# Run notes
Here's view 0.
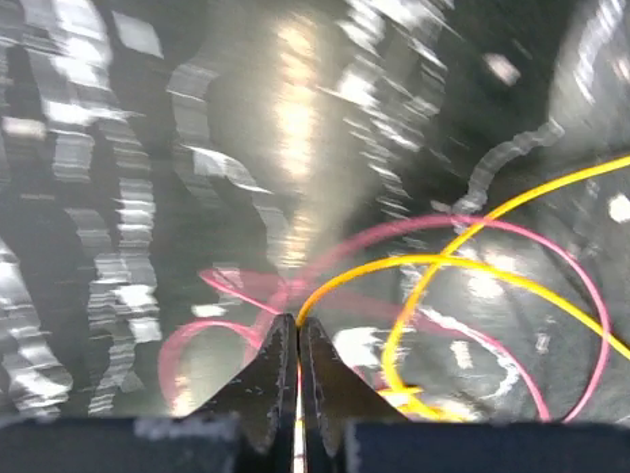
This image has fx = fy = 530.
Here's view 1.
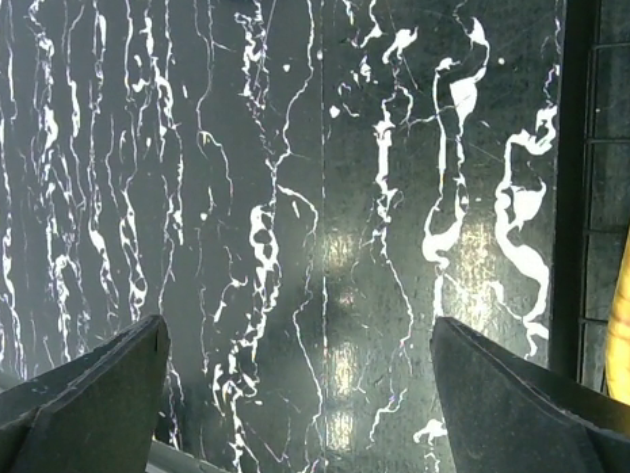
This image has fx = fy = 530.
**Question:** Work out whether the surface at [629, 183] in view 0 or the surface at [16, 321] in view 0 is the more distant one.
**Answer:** surface at [16, 321] in view 0

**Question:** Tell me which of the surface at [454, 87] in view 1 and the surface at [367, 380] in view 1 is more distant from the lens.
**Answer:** surface at [367, 380] in view 1

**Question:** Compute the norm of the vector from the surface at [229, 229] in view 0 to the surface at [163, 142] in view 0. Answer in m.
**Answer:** 0.035

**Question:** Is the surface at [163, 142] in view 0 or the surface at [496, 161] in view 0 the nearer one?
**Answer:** surface at [496, 161] in view 0

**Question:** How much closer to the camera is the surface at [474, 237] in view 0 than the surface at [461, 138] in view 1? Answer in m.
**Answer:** 0.114

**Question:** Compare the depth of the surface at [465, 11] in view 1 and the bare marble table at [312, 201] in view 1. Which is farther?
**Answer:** bare marble table at [312, 201] in view 1

